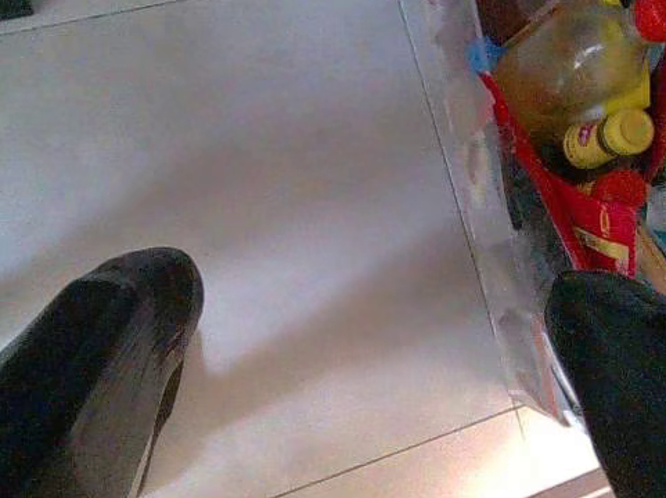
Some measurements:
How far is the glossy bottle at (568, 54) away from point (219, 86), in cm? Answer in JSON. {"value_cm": 42.2}
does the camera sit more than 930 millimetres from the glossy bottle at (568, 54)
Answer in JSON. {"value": false}
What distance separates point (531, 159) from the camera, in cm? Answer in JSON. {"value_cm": 39.8}
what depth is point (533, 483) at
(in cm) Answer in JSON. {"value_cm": 71.6}
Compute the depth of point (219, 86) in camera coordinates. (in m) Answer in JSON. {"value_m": 0.674}
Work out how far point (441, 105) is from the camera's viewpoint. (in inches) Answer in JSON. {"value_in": 28.1}
